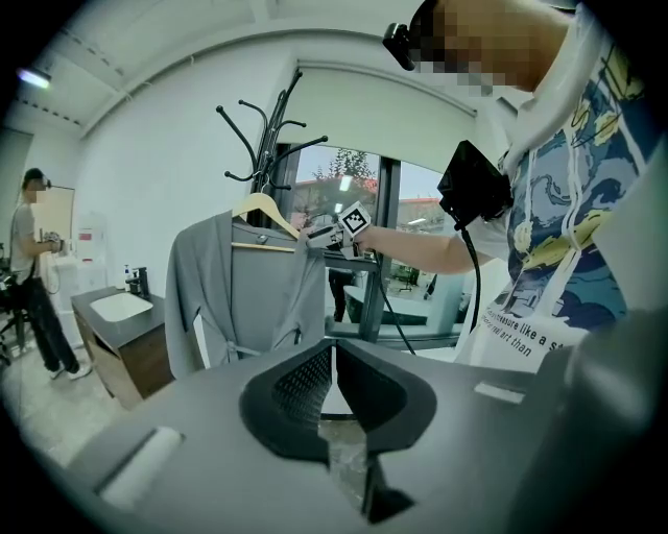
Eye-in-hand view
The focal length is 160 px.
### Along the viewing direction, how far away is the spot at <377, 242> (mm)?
473 millimeters

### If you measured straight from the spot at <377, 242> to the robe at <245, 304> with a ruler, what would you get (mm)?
439 millimeters

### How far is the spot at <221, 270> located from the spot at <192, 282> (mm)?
89 millimeters

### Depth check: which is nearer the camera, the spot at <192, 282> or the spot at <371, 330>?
the spot at <192, 282>

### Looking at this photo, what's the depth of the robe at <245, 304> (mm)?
426 millimeters

